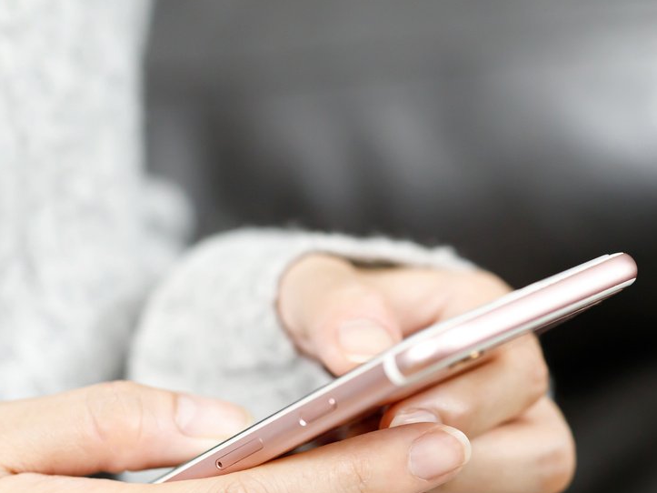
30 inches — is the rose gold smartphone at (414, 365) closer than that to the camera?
Yes.
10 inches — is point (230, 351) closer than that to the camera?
No.
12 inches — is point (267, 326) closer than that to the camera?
No.
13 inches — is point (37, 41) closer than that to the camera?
No.
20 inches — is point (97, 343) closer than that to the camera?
No.
